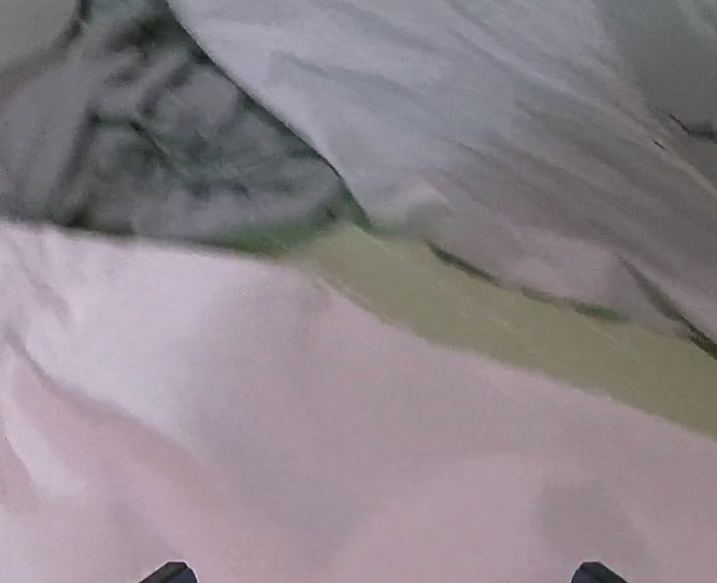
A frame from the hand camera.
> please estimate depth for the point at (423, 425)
Approx. 12.5 inches.
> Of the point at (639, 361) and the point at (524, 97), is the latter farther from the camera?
Yes.
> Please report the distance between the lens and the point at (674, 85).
Approx. 16.9 inches.
